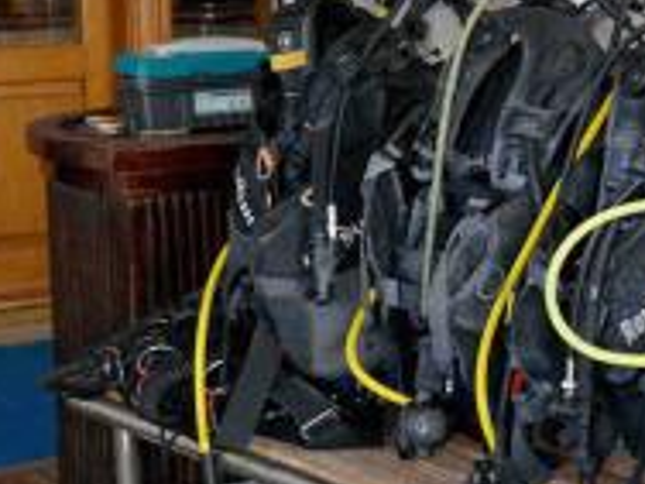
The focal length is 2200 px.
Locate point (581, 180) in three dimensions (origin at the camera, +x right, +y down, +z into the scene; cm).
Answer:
(29, -7, 251)

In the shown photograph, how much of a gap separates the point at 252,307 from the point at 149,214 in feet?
2.90

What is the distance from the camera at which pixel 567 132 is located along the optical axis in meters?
2.61

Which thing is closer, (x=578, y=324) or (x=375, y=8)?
(x=578, y=324)

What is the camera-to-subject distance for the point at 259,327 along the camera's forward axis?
3059 mm

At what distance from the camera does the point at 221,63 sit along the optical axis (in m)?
4.05

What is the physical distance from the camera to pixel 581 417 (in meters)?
2.41

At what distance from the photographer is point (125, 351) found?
342 centimetres

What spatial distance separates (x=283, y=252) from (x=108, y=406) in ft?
1.87

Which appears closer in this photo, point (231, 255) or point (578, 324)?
point (578, 324)

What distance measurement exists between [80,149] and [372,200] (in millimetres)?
1319

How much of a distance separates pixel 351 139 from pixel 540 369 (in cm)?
64

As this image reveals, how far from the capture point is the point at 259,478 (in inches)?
119

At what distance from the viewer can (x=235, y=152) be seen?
4040mm

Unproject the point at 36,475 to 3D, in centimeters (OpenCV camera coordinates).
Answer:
(-68, 56, 559)

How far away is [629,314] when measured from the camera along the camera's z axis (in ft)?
7.51

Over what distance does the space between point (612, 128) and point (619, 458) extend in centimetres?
48

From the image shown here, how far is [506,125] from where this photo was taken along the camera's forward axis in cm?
269

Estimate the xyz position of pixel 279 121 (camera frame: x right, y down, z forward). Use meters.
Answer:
(-0.06, -0.17, 3.18)

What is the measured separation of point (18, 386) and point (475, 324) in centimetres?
404
